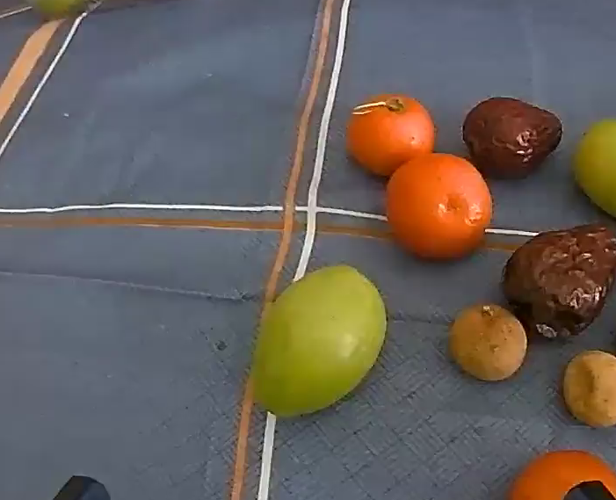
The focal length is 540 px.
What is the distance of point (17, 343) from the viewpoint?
0.216 m

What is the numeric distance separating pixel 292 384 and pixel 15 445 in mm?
127

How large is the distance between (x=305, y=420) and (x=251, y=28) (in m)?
0.226

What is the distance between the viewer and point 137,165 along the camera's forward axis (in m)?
0.256

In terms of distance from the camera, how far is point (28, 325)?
0.219 meters

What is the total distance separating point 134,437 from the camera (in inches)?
7.30

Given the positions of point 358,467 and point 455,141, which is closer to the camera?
point 358,467

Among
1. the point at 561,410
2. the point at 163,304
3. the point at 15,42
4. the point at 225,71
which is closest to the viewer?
the point at 561,410

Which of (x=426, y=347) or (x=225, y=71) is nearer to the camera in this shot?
(x=426, y=347)

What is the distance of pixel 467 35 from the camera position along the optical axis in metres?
0.266

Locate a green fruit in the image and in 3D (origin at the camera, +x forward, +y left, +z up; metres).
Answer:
(319, 337), at (0.161, -0.003, -0.026)

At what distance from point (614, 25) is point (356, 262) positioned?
0.217 metres

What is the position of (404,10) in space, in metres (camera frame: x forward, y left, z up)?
(0.285, -0.053, 0.139)

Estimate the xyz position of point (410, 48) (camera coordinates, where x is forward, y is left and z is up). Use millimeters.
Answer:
(267, -52, 107)

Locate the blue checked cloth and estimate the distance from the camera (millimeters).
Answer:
(145, 126), 271 millimeters

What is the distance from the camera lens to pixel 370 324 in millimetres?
167

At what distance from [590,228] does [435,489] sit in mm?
109

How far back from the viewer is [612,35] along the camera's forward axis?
0.254 m

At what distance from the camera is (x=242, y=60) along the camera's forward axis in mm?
284
